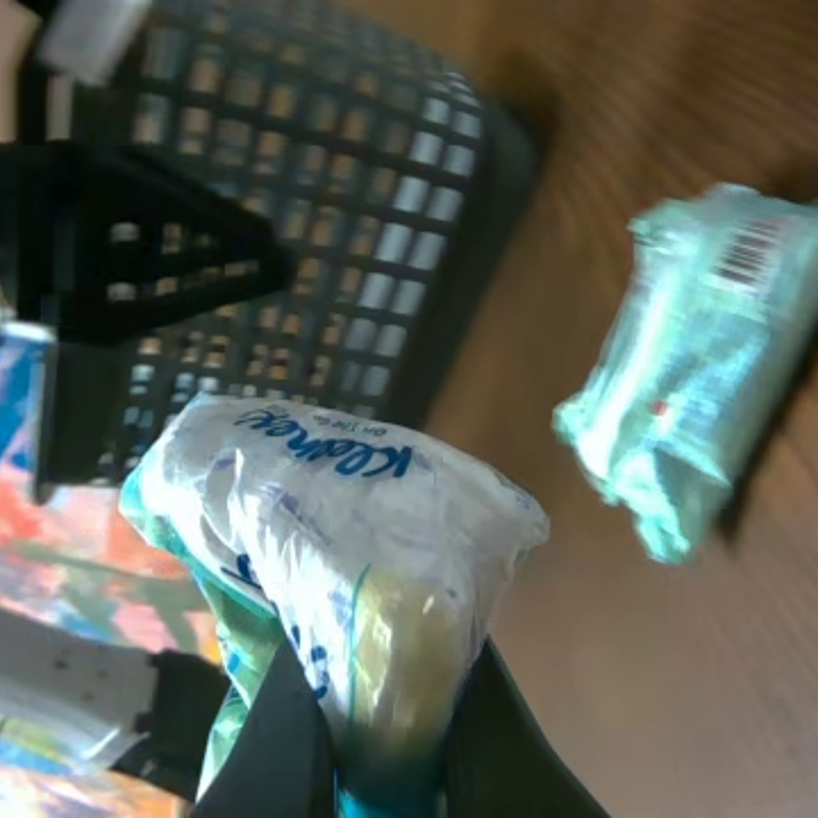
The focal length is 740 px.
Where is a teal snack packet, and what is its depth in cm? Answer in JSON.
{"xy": [746, 253], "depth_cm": 21.8}
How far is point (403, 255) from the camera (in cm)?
48.3
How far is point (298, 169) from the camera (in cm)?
44.5
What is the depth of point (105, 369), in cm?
51.3
